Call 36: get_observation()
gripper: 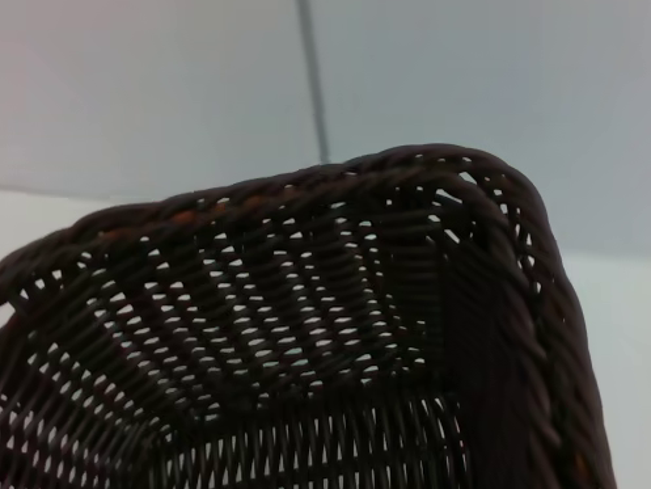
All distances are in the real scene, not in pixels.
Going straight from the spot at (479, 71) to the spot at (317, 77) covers 8.0 centimetres.
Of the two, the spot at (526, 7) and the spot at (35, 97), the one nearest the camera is the spot at (526, 7).
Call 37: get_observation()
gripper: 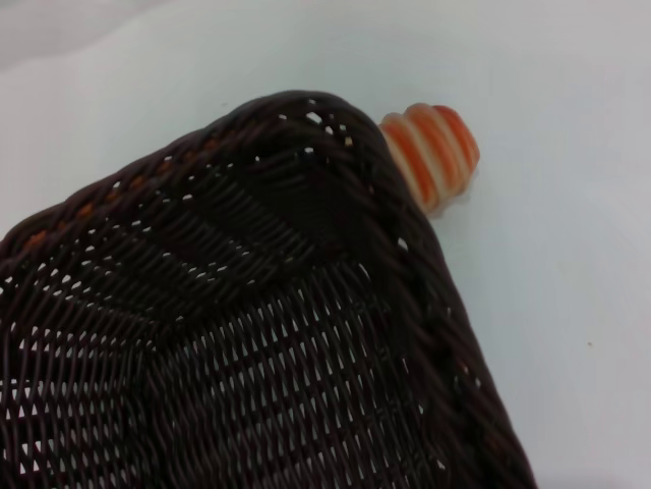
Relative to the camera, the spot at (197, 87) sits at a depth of 38.3 centimetres.
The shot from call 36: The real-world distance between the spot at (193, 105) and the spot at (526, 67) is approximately 17.5 centimetres.
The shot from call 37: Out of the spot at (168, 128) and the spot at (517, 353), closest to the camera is the spot at (517, 353).
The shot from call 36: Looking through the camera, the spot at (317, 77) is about 39.3 centimetres away.
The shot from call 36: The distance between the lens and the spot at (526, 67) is 36.1 centimetres.
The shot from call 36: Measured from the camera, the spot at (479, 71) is 36.7 centimetres away.
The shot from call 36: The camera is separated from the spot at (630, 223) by 40.6 centimetres.
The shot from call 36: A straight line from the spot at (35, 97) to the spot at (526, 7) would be 27.6 centimetres long.
